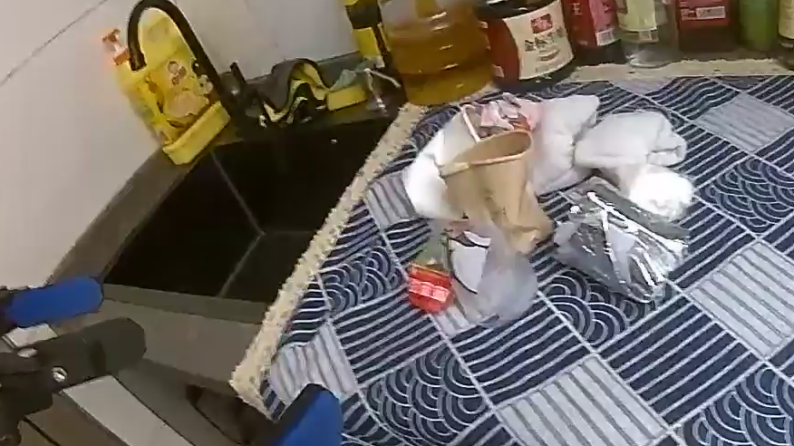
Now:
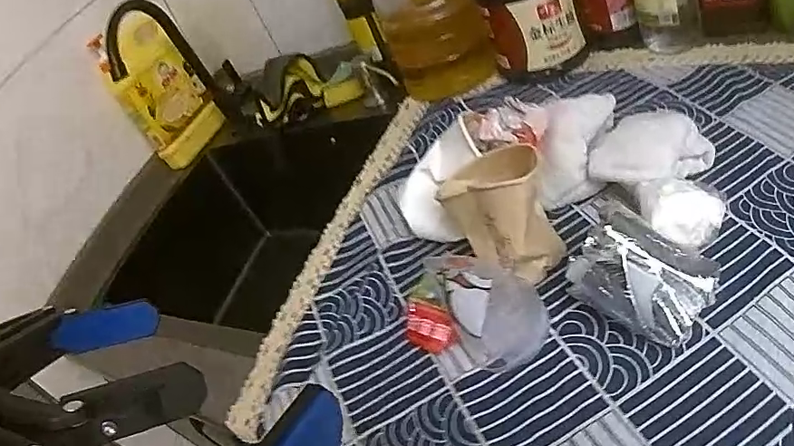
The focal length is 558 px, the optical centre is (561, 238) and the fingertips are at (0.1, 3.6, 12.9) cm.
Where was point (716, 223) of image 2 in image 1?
[686, 202]
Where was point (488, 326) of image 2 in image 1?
[484, 283]
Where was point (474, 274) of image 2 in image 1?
[474, 233]
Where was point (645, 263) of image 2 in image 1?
[623, 224]
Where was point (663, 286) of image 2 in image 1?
[639, 245]
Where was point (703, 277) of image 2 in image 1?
[674, 240]
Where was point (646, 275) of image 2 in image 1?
[624, 234]
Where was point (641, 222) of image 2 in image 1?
[619, 194]
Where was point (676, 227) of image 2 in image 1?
[650, 202]
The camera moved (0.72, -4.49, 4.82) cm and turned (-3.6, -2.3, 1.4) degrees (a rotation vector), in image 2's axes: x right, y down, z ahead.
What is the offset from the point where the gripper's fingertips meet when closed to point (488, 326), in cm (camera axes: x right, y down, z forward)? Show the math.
Same point in image 1: (484, 283)
Lens distortion: small
With the camera's turn undone = (484, 283) rotated by (3.6, 2.3, -1.4) degrees = (508, 249)
Parallax in y = 249 - 326 = -77 px
Pixels from centre = 249 - 238 = 11 px
Depth = (focal length × move down - pixels from centre × move ahead) / parallax = (558 × (-4.49) - 11 × 4.82) / (-77) = (-2505.42 - 53.02) / (-77) = -2558.44 / (-77) = 33.2 cm
Right of the camera ≈ -4.4 cm
Down from the camera ≈ 5.4 cm
From the fingertips = (right, down, depth) - fingertips = (-4.4, 5.4, 33.2) - (0.1, 3.6, 12.9) = (-4.5, 1.8, 20.3) cm
Would the fingertips close on that exact spot? no
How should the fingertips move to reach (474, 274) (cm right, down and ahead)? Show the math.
Same point in image 1: (474, 233)
Lens distortion: small
With the camera's turn undone = (474, 233) rotated by (3.6, 2.3, -1.4) degrees = (496, 200)
Parallax in y = 200 - 274 = -74 px
Pixels from centre = 200 - 238 = -38 px
Depth = (focal length × move down - pixels from centre × move ahead) / parallax = (558 × (-4.49) - (-38) × 4.82) / (-74) = (-2505.42 - (-183.16)) / (-74) = -2322.26 / (-74) = 31.4 cm
Right of the camera = (x - centre x) × depth / focal length = (474 - 561) × 31.4 / 558 = -4.9 cm
Down from the camera = (y - centre y) × depth / focal length = (274 - 238) × 31.4 / 558 = 2.0 cm
From the fingertips = (right, down, depth) - fingertips = (-4.9, 2.0, 31.4) - (0.1, 3.6, 12.9) = (-5.0, -1.6, 18.5) cm
Would the fingertips close on that exact spot? no
